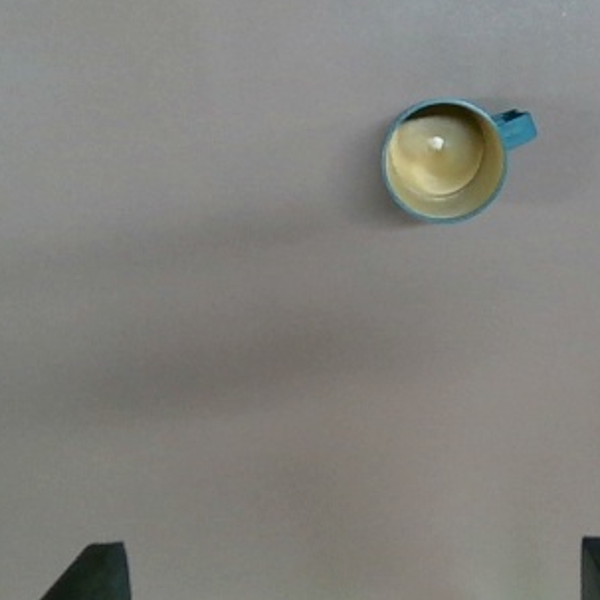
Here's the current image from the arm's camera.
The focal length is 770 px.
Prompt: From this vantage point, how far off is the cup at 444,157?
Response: From where the picture was taken, the cup at 444,157 is about 58.7 centimeters away.

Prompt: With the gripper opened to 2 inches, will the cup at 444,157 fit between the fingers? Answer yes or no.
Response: no

